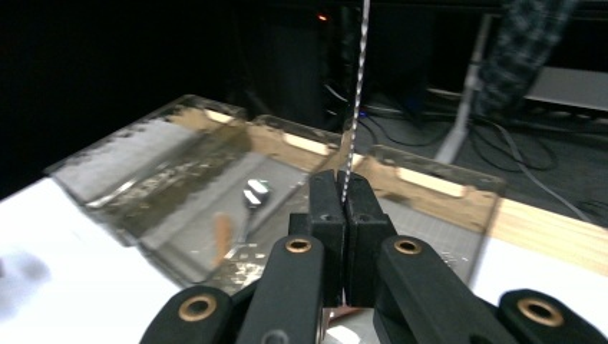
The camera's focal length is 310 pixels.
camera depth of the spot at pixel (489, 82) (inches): 34.5
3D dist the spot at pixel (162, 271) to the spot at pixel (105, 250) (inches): 4.1
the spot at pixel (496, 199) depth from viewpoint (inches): 12.8
